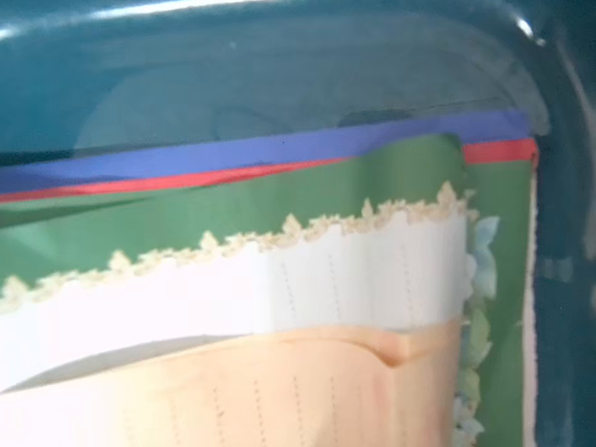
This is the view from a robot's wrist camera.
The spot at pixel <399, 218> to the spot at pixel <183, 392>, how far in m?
It comes to 0.048 m.
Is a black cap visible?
No.
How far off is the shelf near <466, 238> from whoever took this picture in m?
No shelf in view, so I can't say.
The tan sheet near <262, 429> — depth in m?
0.082 m from the camera.
